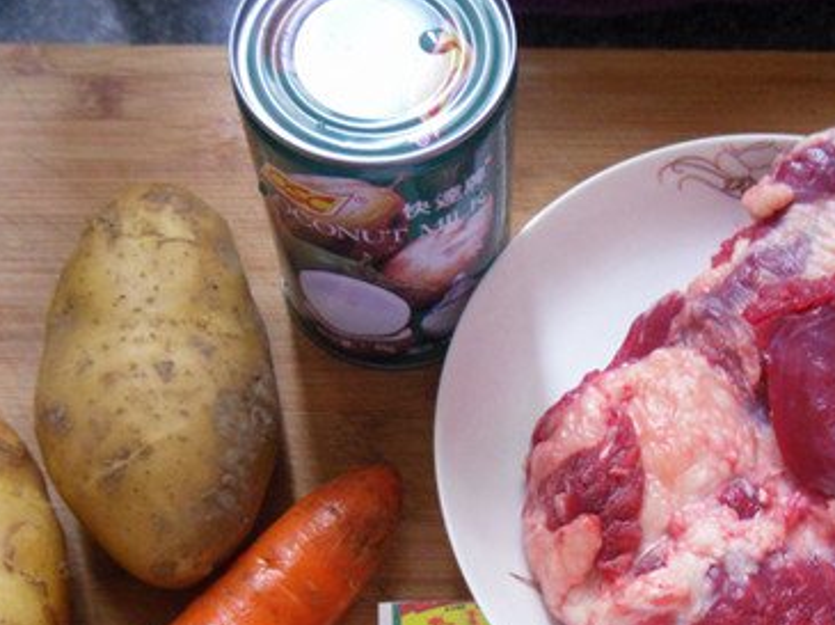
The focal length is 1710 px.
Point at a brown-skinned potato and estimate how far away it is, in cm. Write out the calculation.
Location: (158, 390)
Edge pixels: (145, 188), (172, 587)
Size in the image = sqrt((172 - 145)^2 + (587 - 188)^2) = 400 px
Actual size ≈ 11.7 cm
Depth = focal length * actual size / size in the image = 1710 * 11.7 / 400 = 50.0 cm
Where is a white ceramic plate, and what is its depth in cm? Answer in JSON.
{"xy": [579, 335], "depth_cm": 55.1}
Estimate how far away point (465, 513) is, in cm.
51.5
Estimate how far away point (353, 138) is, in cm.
46.0
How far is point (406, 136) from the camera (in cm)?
45.9
